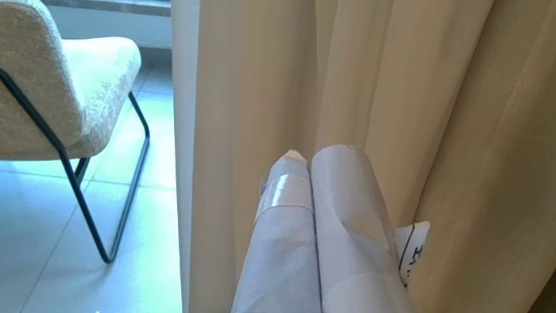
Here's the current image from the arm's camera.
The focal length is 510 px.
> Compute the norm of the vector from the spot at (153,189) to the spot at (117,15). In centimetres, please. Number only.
91.0
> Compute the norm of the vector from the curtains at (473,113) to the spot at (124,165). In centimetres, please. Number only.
173.1
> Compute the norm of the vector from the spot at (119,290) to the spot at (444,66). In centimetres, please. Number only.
139.4
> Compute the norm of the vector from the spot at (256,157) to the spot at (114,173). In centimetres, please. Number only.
154.4
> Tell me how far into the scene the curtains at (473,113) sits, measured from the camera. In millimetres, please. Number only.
378
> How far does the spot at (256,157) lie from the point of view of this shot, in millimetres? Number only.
487
